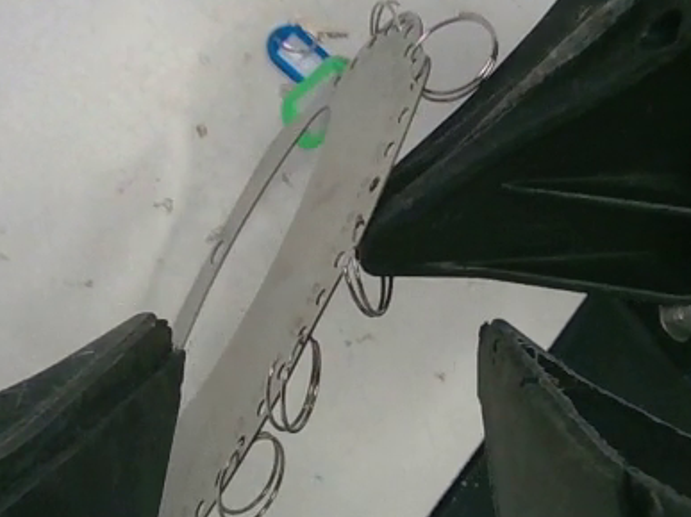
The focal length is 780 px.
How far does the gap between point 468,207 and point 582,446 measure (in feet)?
0.302

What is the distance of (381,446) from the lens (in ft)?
1.124

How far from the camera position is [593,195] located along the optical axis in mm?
169

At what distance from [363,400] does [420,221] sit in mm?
186

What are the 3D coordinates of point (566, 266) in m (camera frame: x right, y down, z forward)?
(0.052, 0.002, 0.180)

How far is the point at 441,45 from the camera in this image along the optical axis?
1.326 feet

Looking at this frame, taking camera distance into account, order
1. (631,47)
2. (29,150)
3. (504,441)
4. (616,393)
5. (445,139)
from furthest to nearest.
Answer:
1. (616,393)
2. (29,150)
3. (445,139)
4. (631,47)
5. (504,441)

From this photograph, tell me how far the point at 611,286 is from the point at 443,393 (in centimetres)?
19.4

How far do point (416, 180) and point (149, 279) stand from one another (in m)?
0.164

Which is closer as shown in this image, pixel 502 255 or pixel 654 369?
pixel 502 255

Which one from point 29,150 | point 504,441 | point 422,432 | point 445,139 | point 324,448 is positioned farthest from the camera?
point 422,432

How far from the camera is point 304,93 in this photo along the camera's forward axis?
14.01 inches

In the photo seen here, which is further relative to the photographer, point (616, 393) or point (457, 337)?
point (616, 393)

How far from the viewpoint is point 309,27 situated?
365mm

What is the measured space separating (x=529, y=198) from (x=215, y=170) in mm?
186

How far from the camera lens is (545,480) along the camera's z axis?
93mm

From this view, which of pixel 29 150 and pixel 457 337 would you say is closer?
pixel 29 150

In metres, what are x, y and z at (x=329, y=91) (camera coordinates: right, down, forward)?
(-0.007, -0.079, 0.364)

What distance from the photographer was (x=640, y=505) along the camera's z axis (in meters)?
0.063

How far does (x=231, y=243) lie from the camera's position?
325 mm

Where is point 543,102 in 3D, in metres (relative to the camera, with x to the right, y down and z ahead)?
(0.041, -0.033, 0.160)

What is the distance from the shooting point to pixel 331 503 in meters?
0.326

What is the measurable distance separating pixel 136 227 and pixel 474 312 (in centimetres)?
17.0
